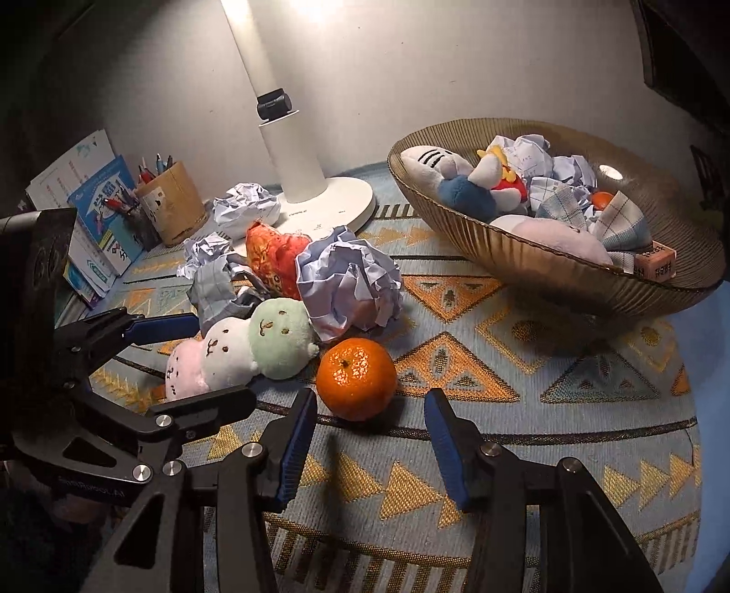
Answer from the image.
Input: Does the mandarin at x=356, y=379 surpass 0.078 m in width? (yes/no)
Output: no
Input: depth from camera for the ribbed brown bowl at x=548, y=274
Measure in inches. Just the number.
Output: 3.7
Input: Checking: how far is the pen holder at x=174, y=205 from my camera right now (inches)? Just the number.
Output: 12.8
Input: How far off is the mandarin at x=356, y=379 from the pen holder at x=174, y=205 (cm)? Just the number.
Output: 41.1
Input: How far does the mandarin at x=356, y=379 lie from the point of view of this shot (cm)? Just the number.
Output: 11.9
